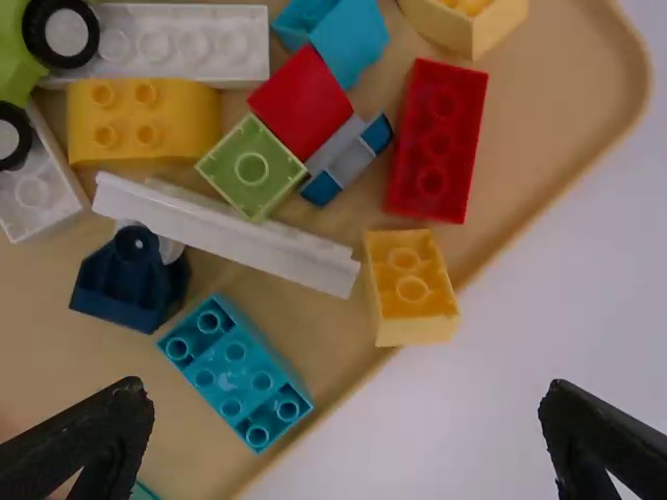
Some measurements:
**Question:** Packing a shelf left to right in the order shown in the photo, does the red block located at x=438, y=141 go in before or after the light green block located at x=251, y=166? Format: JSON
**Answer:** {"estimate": "after"}

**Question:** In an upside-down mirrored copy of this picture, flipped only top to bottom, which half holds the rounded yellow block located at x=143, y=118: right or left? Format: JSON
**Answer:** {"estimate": "left"}

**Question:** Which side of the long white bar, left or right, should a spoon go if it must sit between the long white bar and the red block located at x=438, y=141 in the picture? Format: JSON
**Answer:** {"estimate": "right"}

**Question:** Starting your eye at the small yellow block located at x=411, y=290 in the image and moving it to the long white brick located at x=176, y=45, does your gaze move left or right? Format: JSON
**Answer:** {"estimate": "left"}

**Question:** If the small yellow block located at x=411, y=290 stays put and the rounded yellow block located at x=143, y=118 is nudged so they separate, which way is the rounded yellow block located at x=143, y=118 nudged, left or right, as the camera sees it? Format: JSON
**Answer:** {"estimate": "left"}

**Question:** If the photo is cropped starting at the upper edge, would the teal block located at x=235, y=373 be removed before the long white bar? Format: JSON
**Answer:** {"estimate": "no"}

